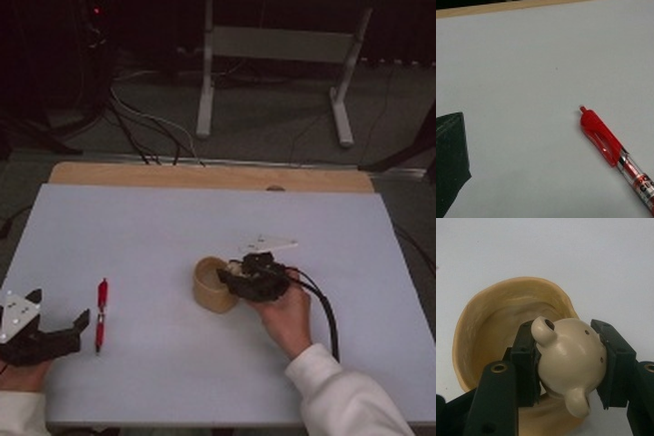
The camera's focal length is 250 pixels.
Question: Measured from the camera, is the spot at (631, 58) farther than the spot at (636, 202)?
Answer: Yes.

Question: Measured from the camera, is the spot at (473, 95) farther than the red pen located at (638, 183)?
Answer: Yes.

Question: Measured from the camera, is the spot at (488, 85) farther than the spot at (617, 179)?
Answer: Yes.

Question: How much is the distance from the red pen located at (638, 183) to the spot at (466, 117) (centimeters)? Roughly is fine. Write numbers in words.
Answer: Fourteen centimetres.

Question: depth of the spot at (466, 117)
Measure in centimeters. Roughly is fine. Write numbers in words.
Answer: Twenty-two centimetres.

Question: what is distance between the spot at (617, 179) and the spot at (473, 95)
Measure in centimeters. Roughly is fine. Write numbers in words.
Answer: Fifteen centimetres.

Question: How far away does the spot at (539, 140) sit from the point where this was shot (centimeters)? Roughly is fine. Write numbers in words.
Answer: Nineteen centimetres.

